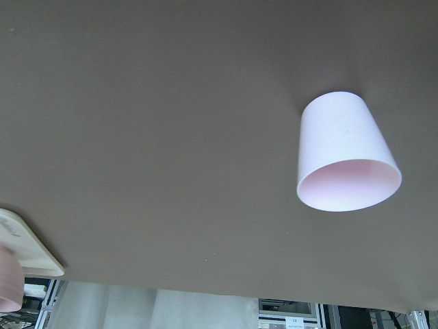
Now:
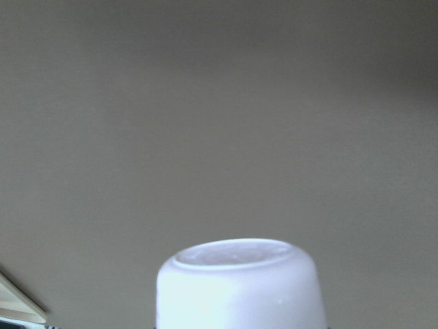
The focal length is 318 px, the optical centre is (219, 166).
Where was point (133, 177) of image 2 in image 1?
[186, 149]
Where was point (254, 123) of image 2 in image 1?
[266, 114]
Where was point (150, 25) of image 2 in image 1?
[218, 67]
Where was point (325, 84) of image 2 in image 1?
[304, 95]
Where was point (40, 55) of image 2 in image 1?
[153, 80]
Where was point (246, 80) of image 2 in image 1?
[264, 93]
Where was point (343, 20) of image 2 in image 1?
[312, 67]
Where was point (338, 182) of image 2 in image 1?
hidden
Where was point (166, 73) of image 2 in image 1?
[221, 89]
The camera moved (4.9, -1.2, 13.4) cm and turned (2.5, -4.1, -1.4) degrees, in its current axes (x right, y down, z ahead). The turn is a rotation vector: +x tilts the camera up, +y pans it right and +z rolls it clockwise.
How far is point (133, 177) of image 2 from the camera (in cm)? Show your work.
In image 1: (186, 149)
Lens distortion: small
Without the rotation = (186, 149) rotated by (-2.5, 4.1, 1.4) degrees = (209, 162)
Disparity in x = 209 - 133 = 76 px
Pixels from centre = 209 - 219 = -10 px
Depth = (focal length * move right - pixels from centre * move ahead) / disparity = (318 * 4.9 - (-10) * 13.4) / 76 = (1558.2 - (-134)) / 76 = 1692.2 / 76 = 22.3 cm
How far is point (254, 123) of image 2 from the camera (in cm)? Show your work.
In image 1: (266, 114)
Lens distortion: small
Without the rotation = (266, 114) rotated by (-2.5, 4.1, 1.4) degrees = (290, 129)
Disparity in x = 290 - 254 = 36 px
Pixels from centre = 290 - 219 = 71 px
Depth = (focal length * move right - pixels from centre * move ahead) / disparity = (318 * 4.9 - 71 * 13.4) / 36 = (1558.2 - 951.4) / 36 = 606.8 / 36 = 16.9 cm
